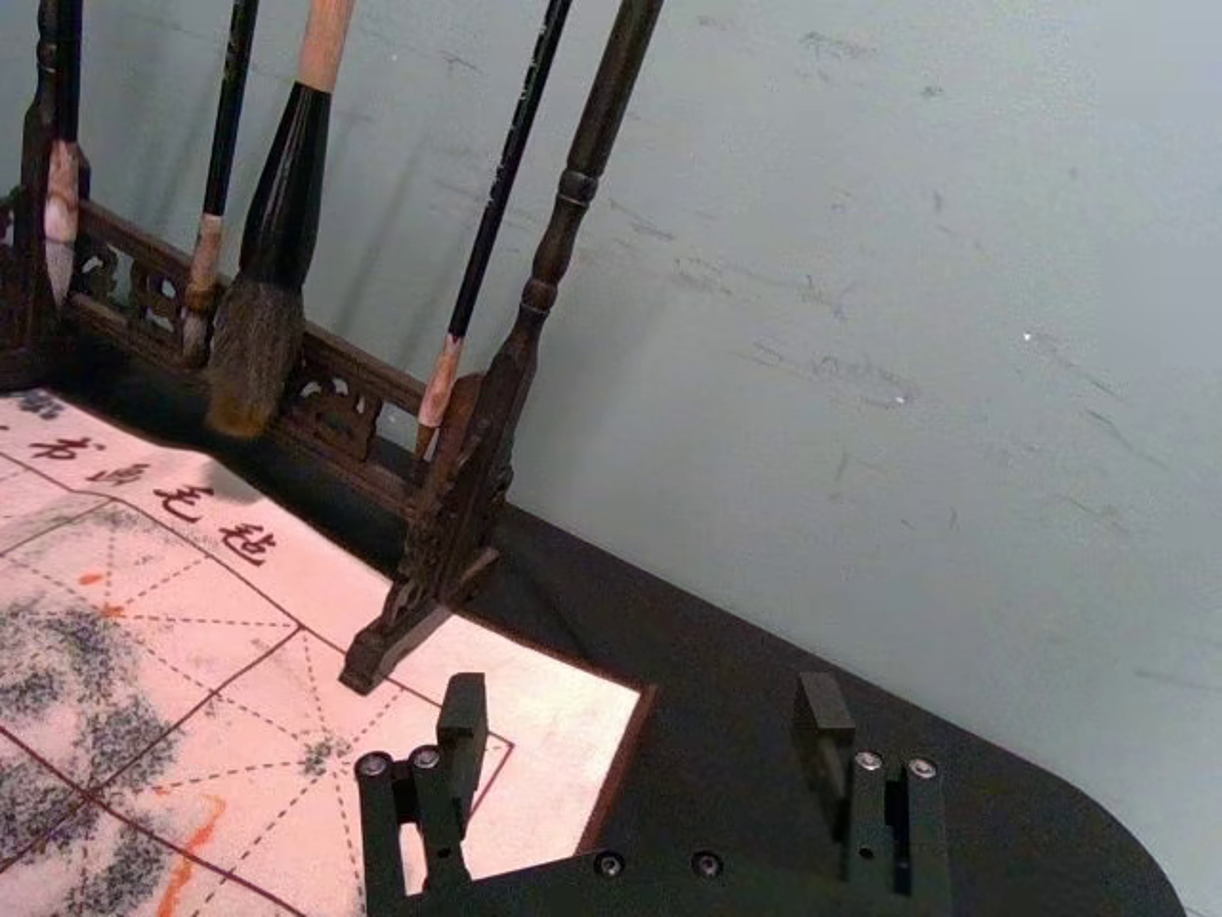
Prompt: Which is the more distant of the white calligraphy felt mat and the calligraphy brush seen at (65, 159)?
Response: The calligraphy brush is deeper.

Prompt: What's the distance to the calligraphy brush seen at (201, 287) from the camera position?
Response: Looks like 31.1cm.

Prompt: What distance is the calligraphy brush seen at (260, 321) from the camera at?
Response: About 28.7cm from the camera.

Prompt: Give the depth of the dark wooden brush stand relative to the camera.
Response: Approximately 41.6cm.

